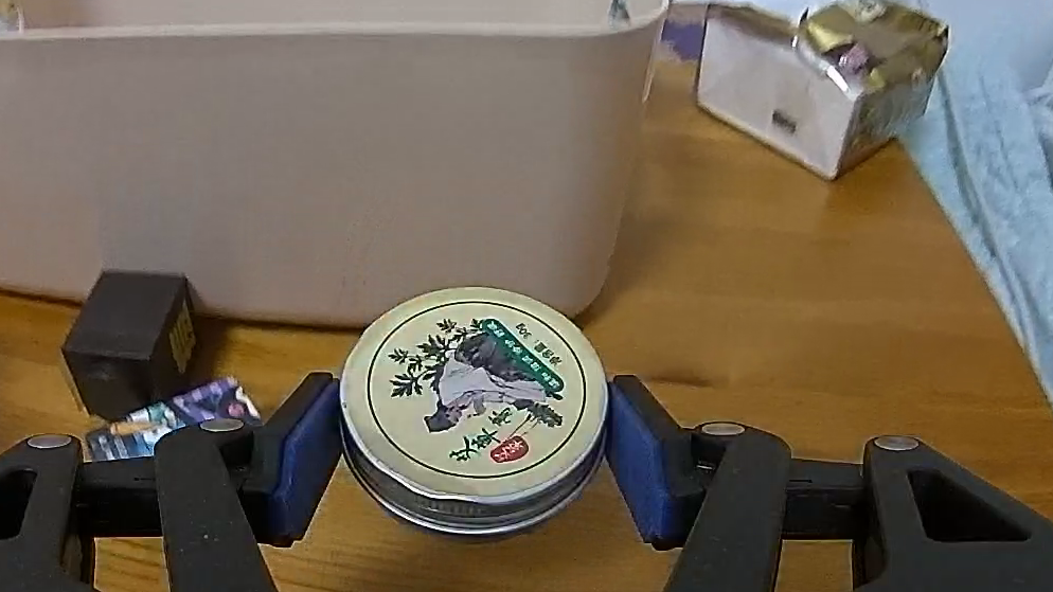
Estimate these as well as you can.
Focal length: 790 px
For the round tin at (473,396), is its width over 2.9 inches? (yes/no)
=> no
Find the distance between the round tin at (473,396) and the camera.
=> approximately 5.2 inches
